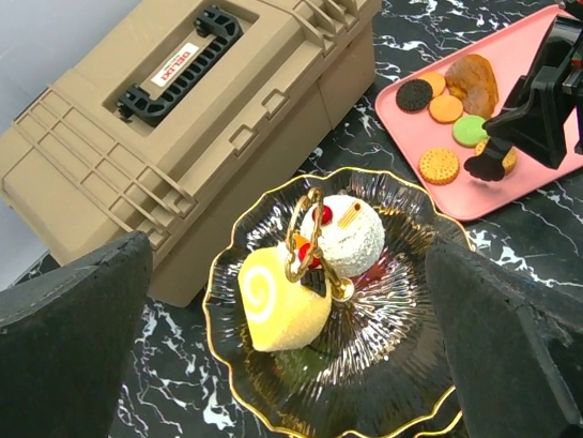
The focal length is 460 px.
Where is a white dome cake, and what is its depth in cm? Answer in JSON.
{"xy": [351, 242], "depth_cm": 28.5}
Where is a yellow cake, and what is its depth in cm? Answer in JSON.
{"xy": [285, 308], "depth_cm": 25.7}
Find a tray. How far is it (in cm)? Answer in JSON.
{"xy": [471, 197], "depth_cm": 54.5}
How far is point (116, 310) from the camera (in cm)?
11.9
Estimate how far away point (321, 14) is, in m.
0.456
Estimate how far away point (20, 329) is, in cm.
7.8
